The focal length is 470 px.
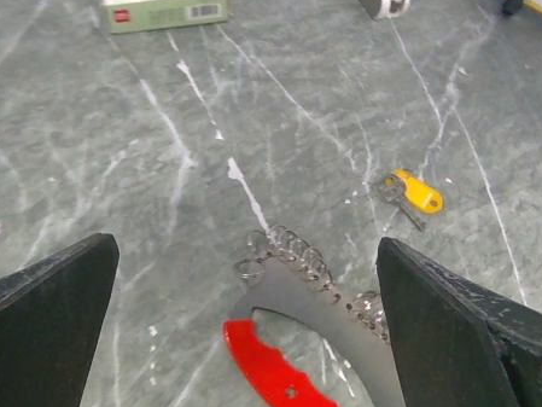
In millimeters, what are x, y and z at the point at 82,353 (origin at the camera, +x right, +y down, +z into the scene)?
(-49, 39, 123)

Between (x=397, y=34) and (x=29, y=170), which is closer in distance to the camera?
(x=29, y=170)

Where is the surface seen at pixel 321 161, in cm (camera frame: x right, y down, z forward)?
(4.1, -3.5, 38.6)

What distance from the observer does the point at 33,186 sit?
341 millimetres

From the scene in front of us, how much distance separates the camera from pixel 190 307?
31.2 centimetres

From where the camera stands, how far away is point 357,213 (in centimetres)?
36.6

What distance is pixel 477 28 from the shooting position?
0.504 m

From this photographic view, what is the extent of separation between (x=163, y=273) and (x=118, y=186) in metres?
0.078

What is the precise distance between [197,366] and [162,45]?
287 mm

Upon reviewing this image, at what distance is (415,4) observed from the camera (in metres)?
0.511

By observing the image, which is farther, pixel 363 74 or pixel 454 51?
pixel 454 51

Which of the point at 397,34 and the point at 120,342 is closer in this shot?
the point at 120,342

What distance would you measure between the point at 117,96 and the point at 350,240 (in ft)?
0.741

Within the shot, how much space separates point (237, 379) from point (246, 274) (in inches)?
2.73

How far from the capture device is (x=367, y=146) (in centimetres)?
40.1

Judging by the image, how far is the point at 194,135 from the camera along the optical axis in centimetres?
38.3

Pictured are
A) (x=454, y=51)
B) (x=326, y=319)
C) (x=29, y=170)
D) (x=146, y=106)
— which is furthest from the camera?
(x=454, y=51)

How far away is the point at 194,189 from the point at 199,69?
126 millimetres

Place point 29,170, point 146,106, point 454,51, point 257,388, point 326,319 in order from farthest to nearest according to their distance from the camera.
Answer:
point 454,51
point 146,106
point 29,170
point 326,319
point 257,388

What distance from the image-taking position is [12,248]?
0.316 metres

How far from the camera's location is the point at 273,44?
0.450 metres

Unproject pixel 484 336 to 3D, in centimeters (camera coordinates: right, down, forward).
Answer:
(3.4, 2.1, 7.6)

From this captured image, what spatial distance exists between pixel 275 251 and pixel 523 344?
0.903ft
